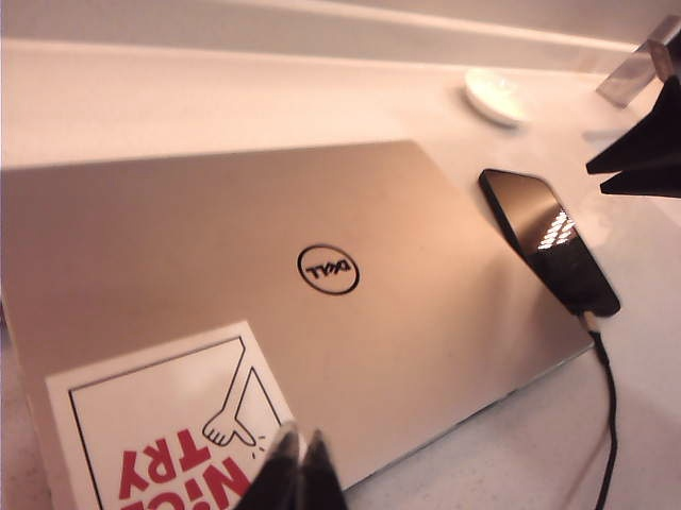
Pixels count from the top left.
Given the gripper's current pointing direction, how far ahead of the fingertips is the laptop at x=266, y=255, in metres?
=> 0.19 m.
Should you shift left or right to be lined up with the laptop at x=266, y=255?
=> Left.
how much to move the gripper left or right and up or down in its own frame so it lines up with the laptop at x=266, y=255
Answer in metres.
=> Left by 0.04 m and down by 0.06 m.
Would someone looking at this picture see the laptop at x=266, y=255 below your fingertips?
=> No.
